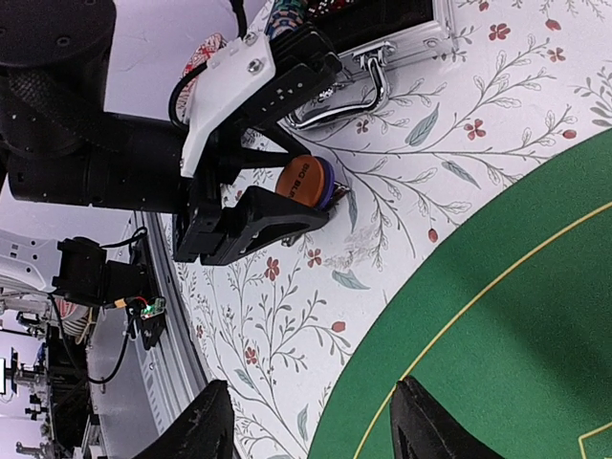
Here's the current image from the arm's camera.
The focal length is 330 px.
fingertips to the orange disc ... 6 mm to the left, 18 mm up, 163 mm forward
